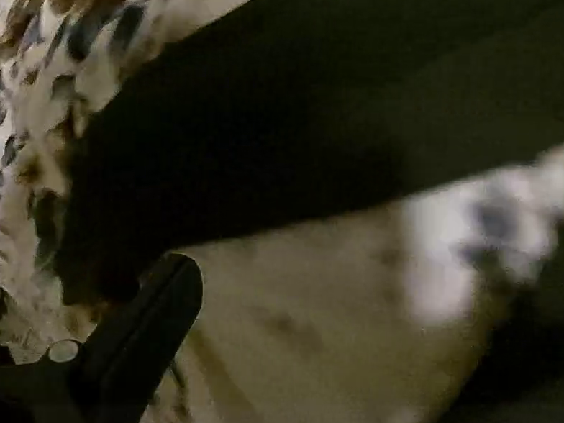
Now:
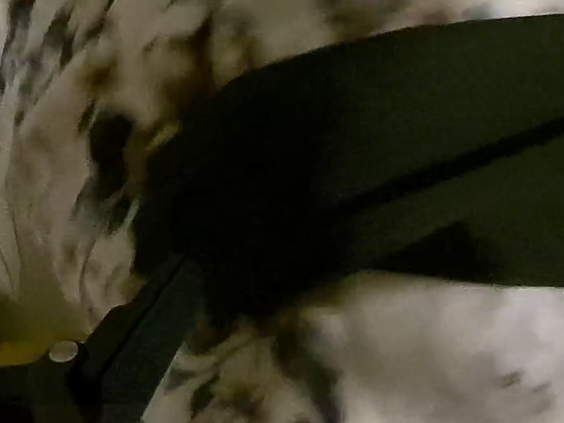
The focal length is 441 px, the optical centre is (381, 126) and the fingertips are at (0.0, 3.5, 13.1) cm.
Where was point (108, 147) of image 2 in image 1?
[44, 219]
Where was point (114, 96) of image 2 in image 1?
[43, 181]
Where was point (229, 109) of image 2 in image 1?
[86, 156]
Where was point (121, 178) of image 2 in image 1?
[54, 237]
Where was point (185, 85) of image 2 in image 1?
[65, 154]
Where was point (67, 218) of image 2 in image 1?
[30, 280]
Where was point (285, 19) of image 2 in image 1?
[101, 86]
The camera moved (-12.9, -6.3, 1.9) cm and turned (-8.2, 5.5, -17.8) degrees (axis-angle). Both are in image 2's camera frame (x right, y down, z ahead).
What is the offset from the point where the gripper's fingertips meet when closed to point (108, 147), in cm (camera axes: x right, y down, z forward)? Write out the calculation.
In image 1: (44, 219)
Lens distortion: too large to triangulate
Estimated depth ≈ 20.7 cm
Right of the camera ≈ -14.9 cm
Down from the camera ≈ 1.2 cm
Offset = (right, down, depth) − fingertips = (-14.9, 1.2, 20.7) − (0.0, 3.5, 13.1) = (-14.9, -2.3, 7.6) cm
If I closed now, would that point be between the fingertips? no
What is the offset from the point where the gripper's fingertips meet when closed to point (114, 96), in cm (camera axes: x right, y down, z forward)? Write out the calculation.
In image 1: (43, 181)
Lens distortion: too large to triangulate
Estimated depth ≈ 20.5 cm
Right of the camera ≈ -14.3 cm
Down from the camera ≈ -1.6 cm
Offset = (right, down, depth) − fingertips = (-14.3, -1.6, 20.5) − (0.0, 3.5, 13.1) = (-14.3, -5.1, 7.4) cm
If I closed now, would that point be between the fingertips? no
